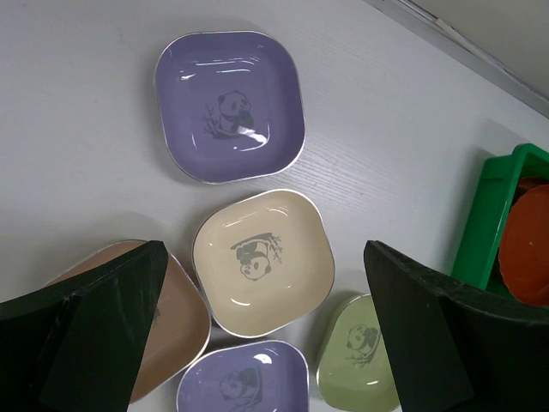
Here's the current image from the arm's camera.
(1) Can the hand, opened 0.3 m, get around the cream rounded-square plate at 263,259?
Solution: yep
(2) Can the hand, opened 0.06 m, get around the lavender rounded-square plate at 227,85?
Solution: nope
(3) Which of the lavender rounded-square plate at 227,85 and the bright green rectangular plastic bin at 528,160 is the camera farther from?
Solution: the bright green rectangular plastic bin
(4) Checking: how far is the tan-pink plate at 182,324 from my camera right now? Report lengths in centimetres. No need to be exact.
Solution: about 35 cm
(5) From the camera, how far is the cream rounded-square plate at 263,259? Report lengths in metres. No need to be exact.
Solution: about 0.38 m
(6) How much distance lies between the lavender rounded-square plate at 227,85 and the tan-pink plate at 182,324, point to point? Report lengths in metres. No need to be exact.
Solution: about 0.26 m
